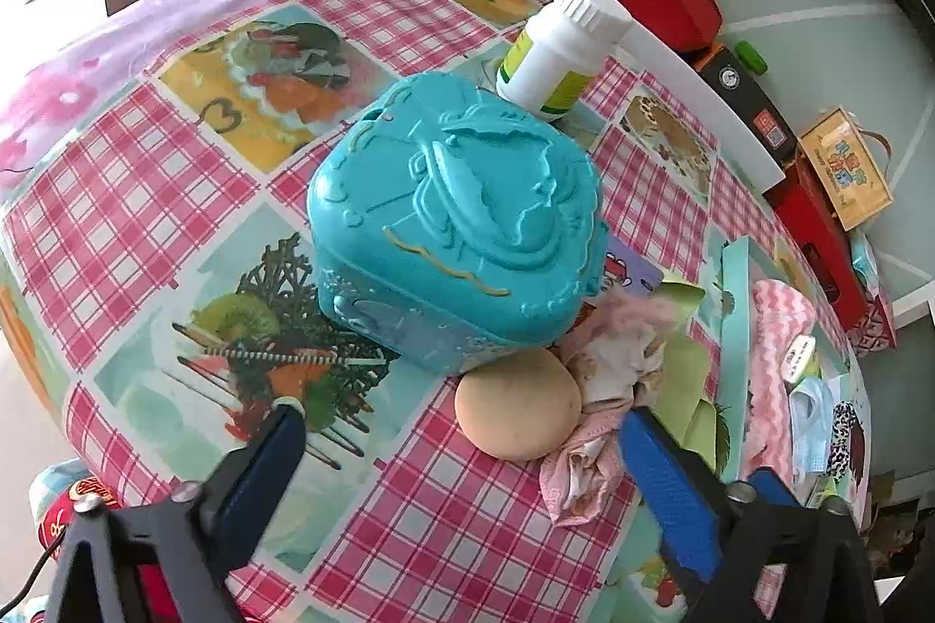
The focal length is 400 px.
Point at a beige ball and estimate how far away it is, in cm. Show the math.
Position in the image: (517, 407)
Edges: (462, 430), (577, 386)
Size in pixels = √((577 − 462)² + (430 − 386)²) = 123 px
Real size ≈ 5.0 cm
Depth = focal length × real size ÷ size in pixels = 400 × 5.0 ÷ 123 = 16.3 cm
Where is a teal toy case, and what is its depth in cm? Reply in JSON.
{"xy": [460, 235], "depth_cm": 9.5}
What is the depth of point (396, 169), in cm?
9.6
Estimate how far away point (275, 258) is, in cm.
16.2
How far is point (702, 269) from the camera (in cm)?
27.0
